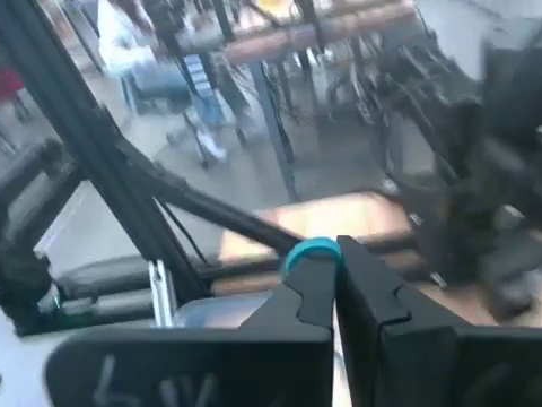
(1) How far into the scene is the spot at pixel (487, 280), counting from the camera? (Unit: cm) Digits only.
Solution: 38.2
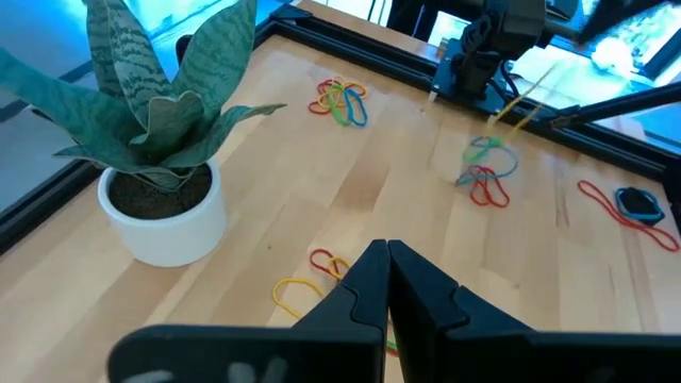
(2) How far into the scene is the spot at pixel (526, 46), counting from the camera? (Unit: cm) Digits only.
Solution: 49.7
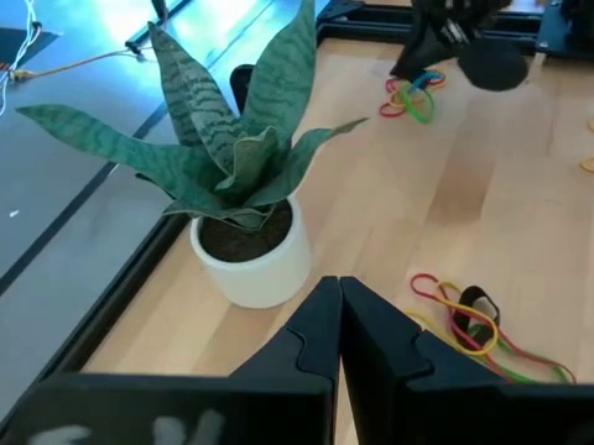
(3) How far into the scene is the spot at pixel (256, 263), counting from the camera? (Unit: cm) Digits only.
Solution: 31.9
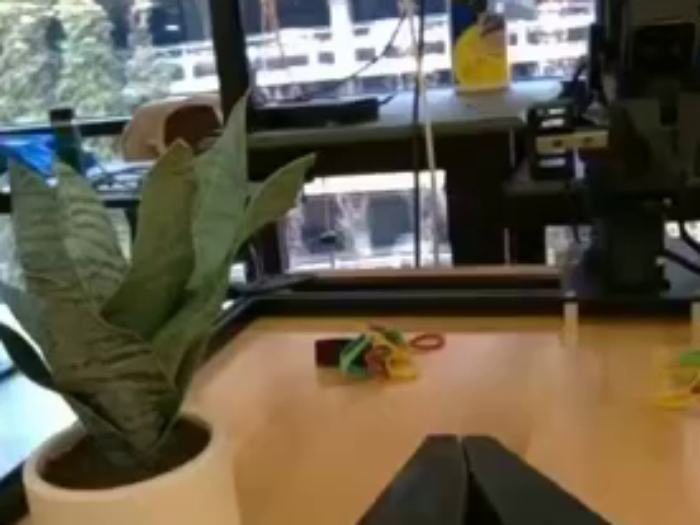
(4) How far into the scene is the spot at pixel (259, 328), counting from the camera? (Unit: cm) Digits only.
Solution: 78.9
